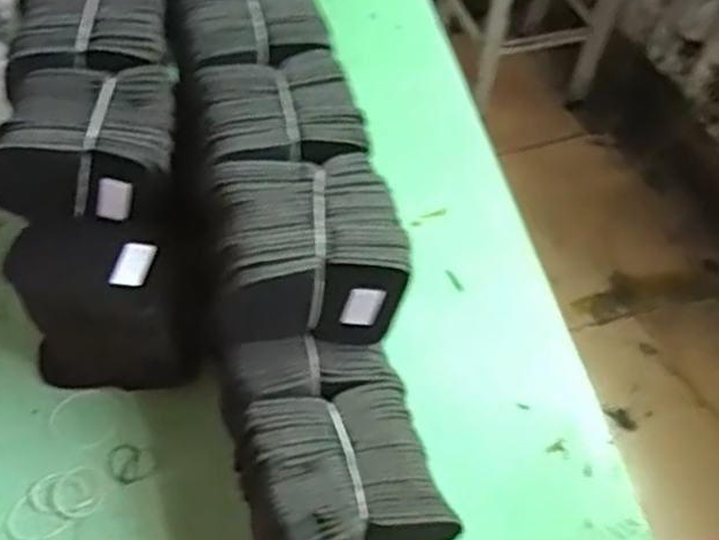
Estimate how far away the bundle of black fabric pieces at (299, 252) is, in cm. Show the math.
Opposite edges: (210, 251), (411, 252)
True span: about 15.4 cm
Span in pixels = sqrt((411 - 210)^2 + (252 - 251)^2) = 201 px
Focal length: about 770 px
Distance = focal length * true span / span in pixels = 770 * 15.4 / 201 = 59.0 cm
